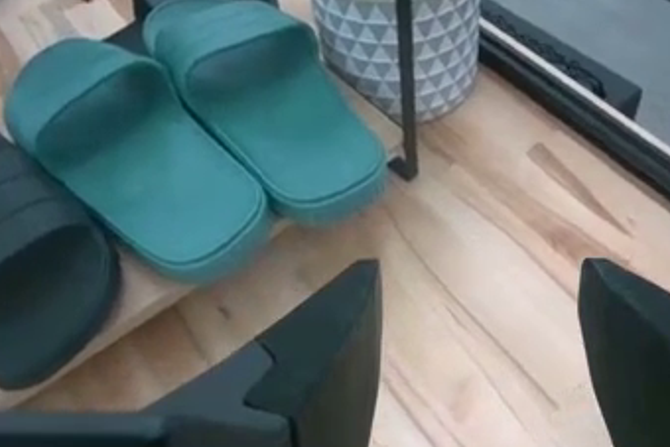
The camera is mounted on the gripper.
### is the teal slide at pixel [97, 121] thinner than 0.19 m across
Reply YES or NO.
YES.

